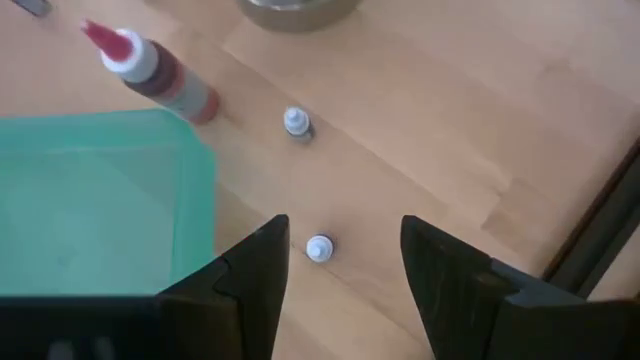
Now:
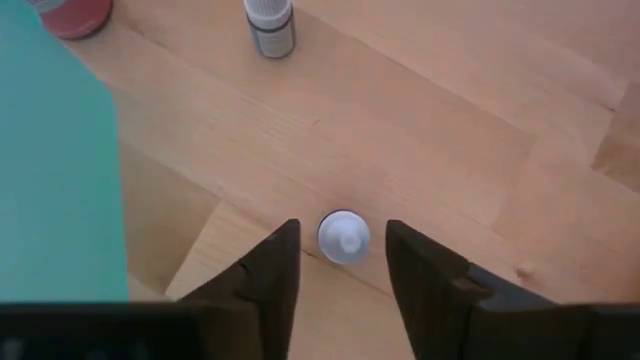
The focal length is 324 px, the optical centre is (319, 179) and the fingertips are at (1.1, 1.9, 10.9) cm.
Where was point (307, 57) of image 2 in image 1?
[319, 144]
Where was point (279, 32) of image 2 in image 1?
[301, 137]
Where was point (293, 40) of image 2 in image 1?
[311, 136]
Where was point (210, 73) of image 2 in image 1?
[266, 149]
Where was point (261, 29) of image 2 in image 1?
[293, 135]
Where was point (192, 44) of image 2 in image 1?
[258, 131]
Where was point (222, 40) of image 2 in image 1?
[274, 130]
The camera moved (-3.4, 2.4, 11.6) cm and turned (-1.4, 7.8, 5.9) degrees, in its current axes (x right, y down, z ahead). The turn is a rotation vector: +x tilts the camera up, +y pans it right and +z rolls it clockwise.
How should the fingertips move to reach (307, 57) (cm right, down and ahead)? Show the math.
In image 1: (319, 144)
Lens distortion: small
With the camera's turn undone = (319, 144) rotated by (1.4, -7.8, -5.9) degrees = (271, 138)
Parallax in y = 138 - 57 = 81 px
Pixels from centre = 138 - 179 = -41 px
Depth = (focal length * move down - pixels from centre * move ahead) / parallax = (324 * 2.4 - (-41) * 11.6) / 81 = (777.6 - (-475.6)) / 81 = 1253.2 / 81 = 15.5 cm
Right of the camera = (x - centre x) * depth / focal length = (307 - 319) * 15.5 / 324 = -0.6 cm
Down from the camera = (y - centre y) * depth / focal length = (57 - 179) * 15.5 / 324 = -5.8 cm
Offset = (right, down, depth) - fingertips = (-0.6, -5.8, 15.5) - (1.1, 1.9, 10.9) = (-1.7, -7.7, 4.6) cm
Would the fingertips close on that exact spot? no
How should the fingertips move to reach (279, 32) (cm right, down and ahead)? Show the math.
In image 1: (301, 137)
Lens distortion: small
With the camera's turn undone = (301, 137) rotated by (1.4, -7.8, -5.9) degrees = (251, 133)
Parallax in y = 133 - 32 = 101 px
Pixels from centre = 133 - 179 = -46 px
Depth = (focal length * move down - pixels from centre * move ahead) / parallax = (324 * 2.4 - (-46) * 11.6) / 101 = (777.6 - (-533.6)) / 101 = 1311.2 / 101 = 13.0 cm
Right of the camera = (x - centre x) * depth / focal length = (279 - 319) * 13.0 / 324 = -1.6 cm
Down from the camera = (y - centre y) * depth / focal length = (32 - 179) * 13.0 / 324 = -5.9 cm
Offset = (right, down, depth) - fingertips = (-1.6, -5.9, 13.0) - (1.1, 1.9, 10.9) = (-2.7, -7.8, 2.1) cm
Would the fingertips close on that exact spot? no
